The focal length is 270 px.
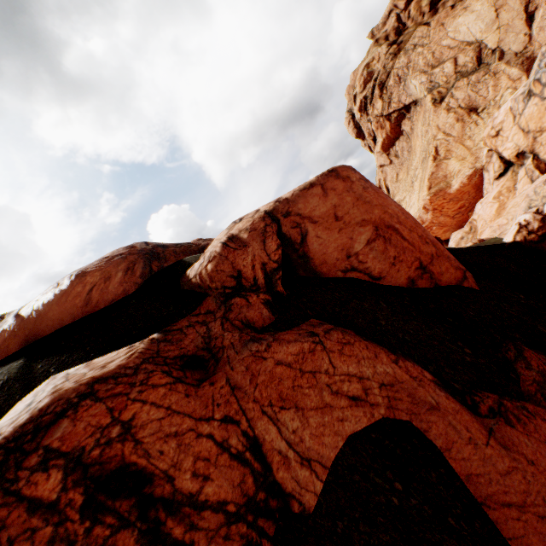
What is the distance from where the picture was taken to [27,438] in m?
3.13

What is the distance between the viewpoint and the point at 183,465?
3422mm

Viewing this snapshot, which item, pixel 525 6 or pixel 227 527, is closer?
pixel 227 527

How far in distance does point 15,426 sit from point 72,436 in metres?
0.70

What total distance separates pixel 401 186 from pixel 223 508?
3652cm

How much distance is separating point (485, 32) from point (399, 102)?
8371mm

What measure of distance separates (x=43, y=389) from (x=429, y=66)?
1479 inches

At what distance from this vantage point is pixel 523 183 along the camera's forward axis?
57.6ft

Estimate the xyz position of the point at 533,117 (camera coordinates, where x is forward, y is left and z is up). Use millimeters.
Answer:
(16703, -15946, 9526)

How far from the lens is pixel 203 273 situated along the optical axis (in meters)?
6.36

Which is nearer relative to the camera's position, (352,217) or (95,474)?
(95,474)

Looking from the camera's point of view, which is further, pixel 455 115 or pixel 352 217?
pixel 455 115

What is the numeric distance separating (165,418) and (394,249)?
6.05 m

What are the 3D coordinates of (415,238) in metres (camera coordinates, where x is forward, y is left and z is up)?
(7.11, -3.72, 0.90)

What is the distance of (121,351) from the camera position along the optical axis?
4.78m

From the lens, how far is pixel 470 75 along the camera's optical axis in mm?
24375

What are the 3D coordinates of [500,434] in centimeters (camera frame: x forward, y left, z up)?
(422, -352, -250)

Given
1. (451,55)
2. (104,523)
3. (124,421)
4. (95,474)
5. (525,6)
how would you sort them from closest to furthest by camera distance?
(104,523), (95,474), (124,421), (525,6), (451,55)

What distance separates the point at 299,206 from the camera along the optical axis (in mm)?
7328

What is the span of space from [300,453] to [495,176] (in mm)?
25935

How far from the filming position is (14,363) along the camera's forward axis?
228 inches

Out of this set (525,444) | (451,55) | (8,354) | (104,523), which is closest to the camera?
(104,523)

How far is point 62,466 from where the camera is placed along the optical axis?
116 inches
